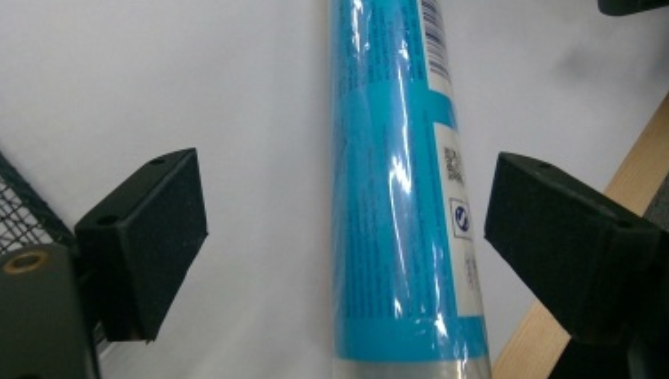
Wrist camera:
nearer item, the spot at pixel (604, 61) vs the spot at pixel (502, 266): the spot at pixel (502, 266)
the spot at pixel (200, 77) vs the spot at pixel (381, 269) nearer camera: the spot at pixel (381, 269)
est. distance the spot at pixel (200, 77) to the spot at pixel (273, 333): 6 inches
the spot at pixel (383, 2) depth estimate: 7 inches
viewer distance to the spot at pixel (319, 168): 8 inches
